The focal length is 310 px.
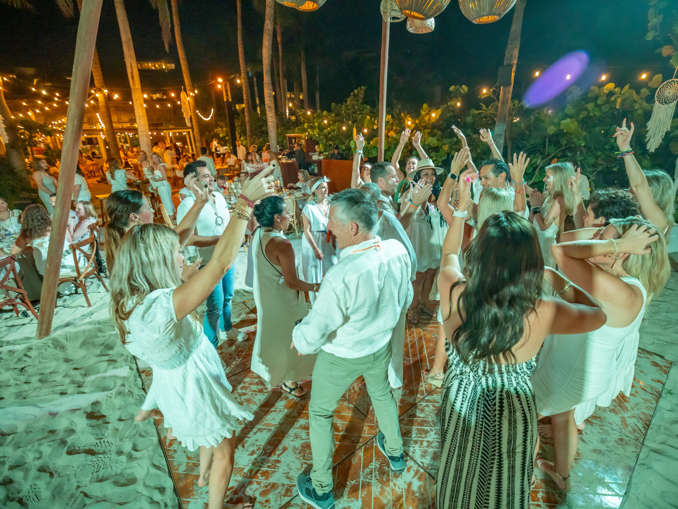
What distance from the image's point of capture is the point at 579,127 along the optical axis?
24.9 feet

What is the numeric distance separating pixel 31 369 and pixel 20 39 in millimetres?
19752

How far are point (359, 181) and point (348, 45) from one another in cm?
1529

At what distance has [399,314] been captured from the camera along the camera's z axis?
197cm

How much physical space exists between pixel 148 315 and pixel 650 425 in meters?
3.73

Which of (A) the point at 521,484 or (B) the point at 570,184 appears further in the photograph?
(B) the point at 570,184

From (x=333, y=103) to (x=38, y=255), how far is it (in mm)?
11615

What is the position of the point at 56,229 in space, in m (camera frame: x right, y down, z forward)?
(-2.97, -0.26, 3.46)

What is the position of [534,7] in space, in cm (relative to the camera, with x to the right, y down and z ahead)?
(645, -812, 998)

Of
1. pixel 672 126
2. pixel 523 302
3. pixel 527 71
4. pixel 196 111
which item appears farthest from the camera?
pixel 196 111

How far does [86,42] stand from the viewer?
2.93 metres

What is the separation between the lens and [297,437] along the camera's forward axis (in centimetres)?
253

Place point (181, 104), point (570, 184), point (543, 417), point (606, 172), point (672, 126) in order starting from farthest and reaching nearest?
1. point (181, 104)
2. point (606, 172)
3. point (672, 126)
4. point (570, 184)
5. point (543, 417)

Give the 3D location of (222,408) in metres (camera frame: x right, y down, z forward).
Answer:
(-0.67, 0.90, 1.86)

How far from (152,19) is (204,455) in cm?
2462

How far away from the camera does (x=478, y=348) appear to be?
1.37m

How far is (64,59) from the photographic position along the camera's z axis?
17.4 meters

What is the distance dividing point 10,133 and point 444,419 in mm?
14899

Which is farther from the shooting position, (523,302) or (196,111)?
(196,111)

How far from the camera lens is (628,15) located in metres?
8.04

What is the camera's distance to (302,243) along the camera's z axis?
12.7ft

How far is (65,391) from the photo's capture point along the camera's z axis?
316cm

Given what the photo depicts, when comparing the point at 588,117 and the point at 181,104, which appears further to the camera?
the point at 181,104
